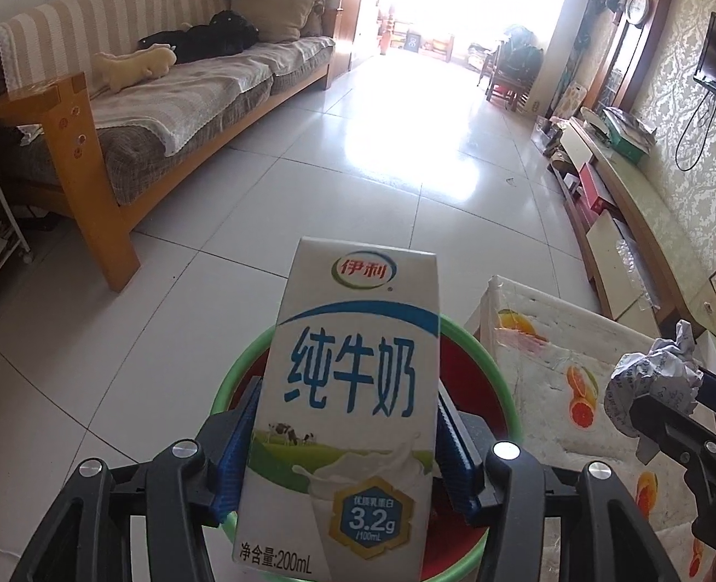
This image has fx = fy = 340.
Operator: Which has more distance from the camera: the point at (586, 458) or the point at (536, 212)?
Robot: the point at (536, 212)
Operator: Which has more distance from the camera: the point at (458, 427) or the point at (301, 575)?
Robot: the point at (458, 427)
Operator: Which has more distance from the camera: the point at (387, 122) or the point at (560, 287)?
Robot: the point at (387, 122)
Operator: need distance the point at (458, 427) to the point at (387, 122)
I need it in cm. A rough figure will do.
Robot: 193 centimetres
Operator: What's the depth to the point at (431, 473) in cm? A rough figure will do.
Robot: 8 centimetres
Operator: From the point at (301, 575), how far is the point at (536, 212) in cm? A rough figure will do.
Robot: 167 centimetres
